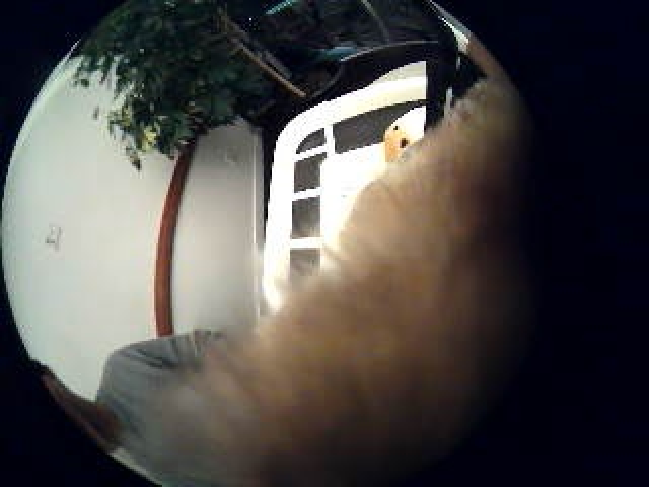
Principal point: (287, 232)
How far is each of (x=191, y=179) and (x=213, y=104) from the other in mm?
759

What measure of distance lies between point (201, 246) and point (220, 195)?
1.469 feet

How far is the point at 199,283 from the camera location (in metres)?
0.929

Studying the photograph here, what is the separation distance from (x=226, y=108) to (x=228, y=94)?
0.171ft

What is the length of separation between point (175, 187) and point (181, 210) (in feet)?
0.528

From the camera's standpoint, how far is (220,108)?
43.0 centimetres

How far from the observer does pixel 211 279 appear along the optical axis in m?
1.007

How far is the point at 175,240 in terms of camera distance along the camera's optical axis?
86.6 cm

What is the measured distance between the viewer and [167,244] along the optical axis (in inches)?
31.32

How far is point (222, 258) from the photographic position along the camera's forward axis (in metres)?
1.111

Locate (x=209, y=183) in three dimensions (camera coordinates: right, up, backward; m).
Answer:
(-0.623, 0.395, -1.142)

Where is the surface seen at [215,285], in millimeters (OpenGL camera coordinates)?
(-510, -370, -1020)

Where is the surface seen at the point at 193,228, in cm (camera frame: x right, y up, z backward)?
(-65.0, 3.3, -98.2)

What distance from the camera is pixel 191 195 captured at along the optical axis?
1005 mm

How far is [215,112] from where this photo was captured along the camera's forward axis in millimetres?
440

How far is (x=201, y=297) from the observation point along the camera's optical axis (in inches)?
35.96
